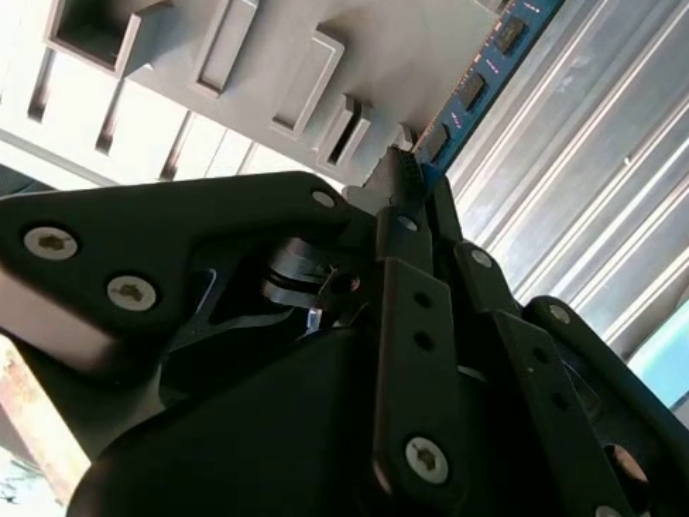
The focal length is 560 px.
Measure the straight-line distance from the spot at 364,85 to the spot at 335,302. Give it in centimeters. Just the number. 21.6
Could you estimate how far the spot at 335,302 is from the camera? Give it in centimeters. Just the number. 11.0
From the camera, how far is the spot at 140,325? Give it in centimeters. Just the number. 7.3
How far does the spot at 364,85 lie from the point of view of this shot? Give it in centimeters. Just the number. 30.0
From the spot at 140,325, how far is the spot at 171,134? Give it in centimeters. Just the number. 27.6
